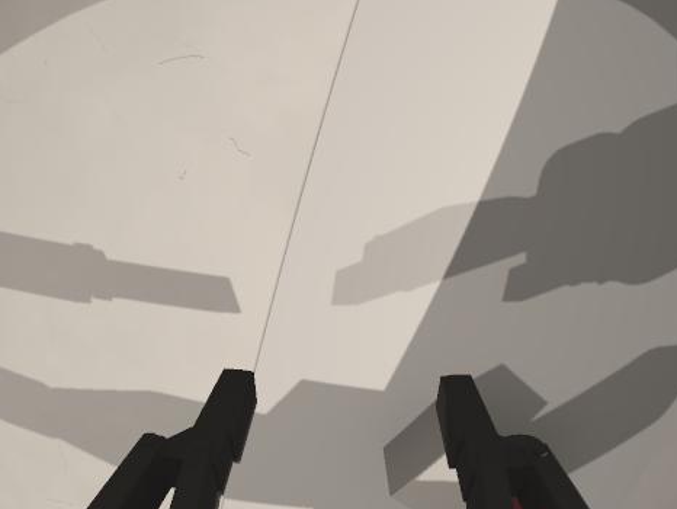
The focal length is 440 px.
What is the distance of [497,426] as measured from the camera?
0.689 ft

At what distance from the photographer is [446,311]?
19.7 cm

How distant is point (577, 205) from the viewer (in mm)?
187

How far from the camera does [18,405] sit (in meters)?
0.213

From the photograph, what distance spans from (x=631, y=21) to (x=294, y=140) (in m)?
0.182

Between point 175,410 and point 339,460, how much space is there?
88 mm

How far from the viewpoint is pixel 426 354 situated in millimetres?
201

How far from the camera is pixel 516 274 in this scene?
0.193 metres

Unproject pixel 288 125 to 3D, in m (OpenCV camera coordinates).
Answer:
(-0.021, -0.054, 0.181)

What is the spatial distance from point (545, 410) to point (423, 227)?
0.122 meters

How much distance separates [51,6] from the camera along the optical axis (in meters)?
0.167

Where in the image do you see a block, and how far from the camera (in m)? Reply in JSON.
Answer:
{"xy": [424, 471], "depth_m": 0.170}

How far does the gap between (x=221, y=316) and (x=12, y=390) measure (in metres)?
0.156

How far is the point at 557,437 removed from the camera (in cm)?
21.2

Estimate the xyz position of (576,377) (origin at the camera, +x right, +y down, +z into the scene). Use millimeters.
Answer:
(125, 67, 205)
